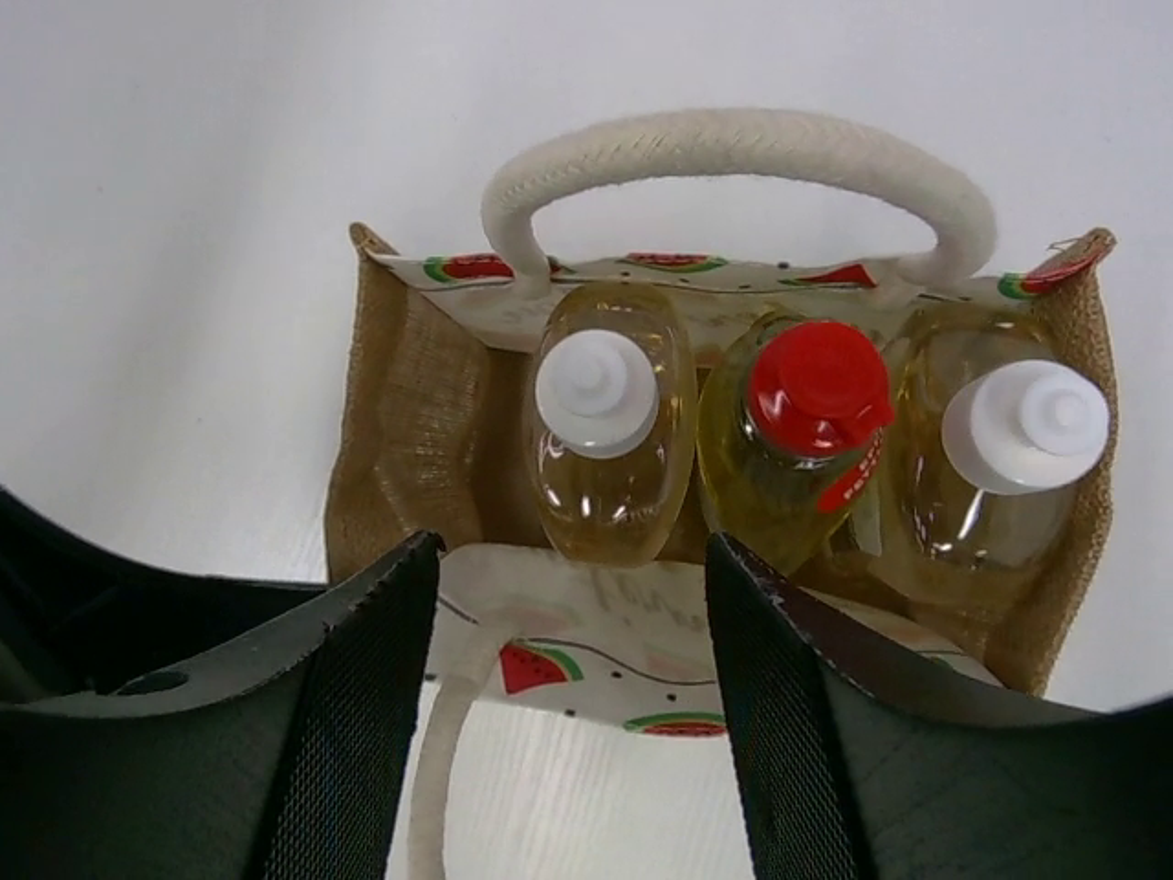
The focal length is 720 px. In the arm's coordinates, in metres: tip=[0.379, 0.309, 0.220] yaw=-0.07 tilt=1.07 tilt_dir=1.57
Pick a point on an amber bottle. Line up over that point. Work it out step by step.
Amber bottle: pixel (596, 461)
Going straight down, the gripper lands at: (599, 557)
Offset right in the picture ~ 0.001 m
Offset up in the picture ~ 0.025 m
Picture right, in the arm's axes = (cos(yaw), sin(yaw)) = (cos(-0.07), sin(-0.07)) = (0.998, -0.070)
Picture up, in the arm's axes = (-sin(yaw), cos(yaw)) = (0.070, 0.998)
Move = offset right * picture right + offset up * picture up = 0.001 * (0.998, -0.070) + 0.025 * (0.070, 0.998) = (0.003, 0.025) m
Target = tip + move = (0.379, 0.309) + (0.003, 0.025) = (0.382, 0.334) m
Length of the move = sqrt(0.003**2 + 0.025**2) = 0.025 m
Lined up to begin with (within 0.02 m)? 0.025 >= 0.02, so no
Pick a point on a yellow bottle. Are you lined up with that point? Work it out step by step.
Yellow bottle: pixel (807, 461)
Going straight down, the gripper lands at: (599, 557)
Offset right in the picture ~ 0.054 m
Offset up in the picture ~ 0.021 m
Picture right, in the arm's axes = (cos(yaw), sin(yaw)) = (cos(-0.07), sin(-0.07)) = (0.998, -0.070)
Picture up, in the arm's axes = (-sin(yaw), cos(yaw)) = (0.070, 0.998)
Move = offset right * picture right + offset up * picture up = 0.054 * (0.998, -0.070) + 0.021 * (0.070, 0.998) = (0.055, 0.017) m
Target = tip + move = (0.379, 0.309) + (0.055, 0.017) = (0.434, 0.326) m
Length of the move = sqrt(0.055**2 + 0.017**2) = 0.058 m
Lined up (within 0.02 m)? 0.058 >= 0.02, so no
